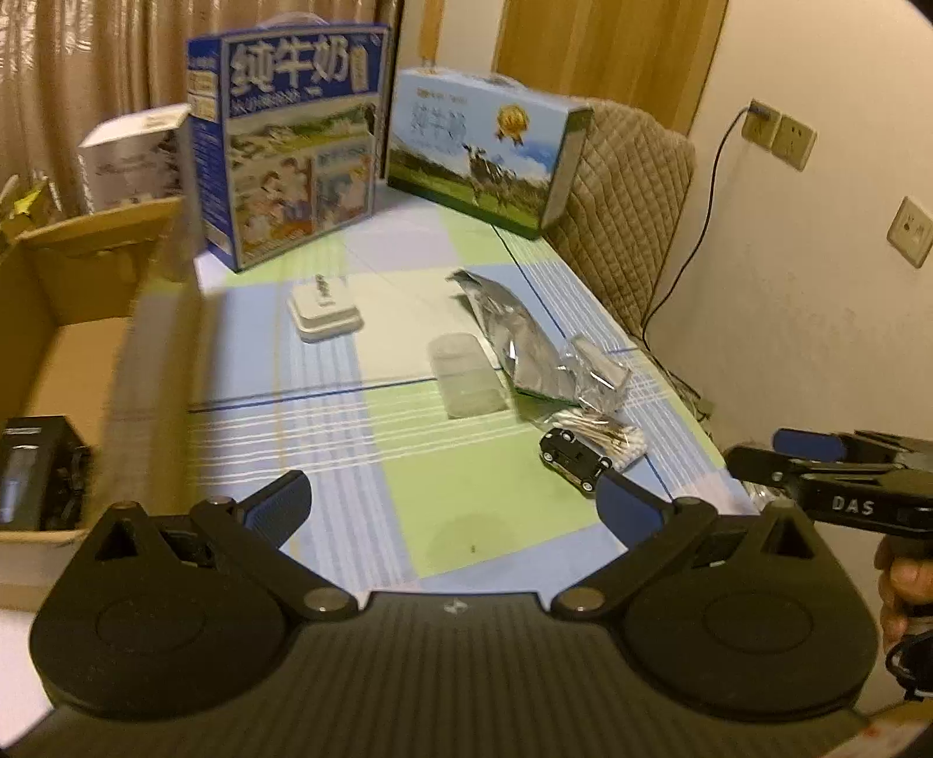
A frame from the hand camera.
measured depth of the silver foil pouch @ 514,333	375 millimeters
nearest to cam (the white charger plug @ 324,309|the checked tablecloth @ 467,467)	The checked tablecloth
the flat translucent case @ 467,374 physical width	55 millimeters
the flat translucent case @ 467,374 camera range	400 millimeters
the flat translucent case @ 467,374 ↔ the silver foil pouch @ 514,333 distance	59 millimeters
